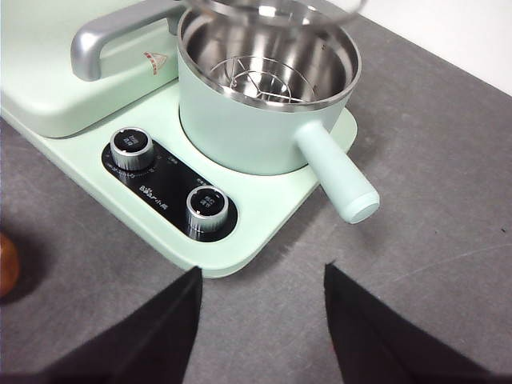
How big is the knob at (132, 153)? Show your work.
Real size ≈ 3.7 cm
Opposite edges: (132, 127), (132, 170)
Size in the image = 170 − 127 = 43 px
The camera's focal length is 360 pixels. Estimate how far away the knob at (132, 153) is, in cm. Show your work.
Depth = focal length × real size ÷ size in the image = 360 × 3.7 ÷ 43 = 31.0 cm
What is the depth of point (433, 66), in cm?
60.3
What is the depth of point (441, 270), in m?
0.374
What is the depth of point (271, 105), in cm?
26.2
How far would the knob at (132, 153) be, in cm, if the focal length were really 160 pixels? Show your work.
Depth = focal length × real size ÷ size in the image = 160 × 3.7 ÷ 43 = 13.8 cm
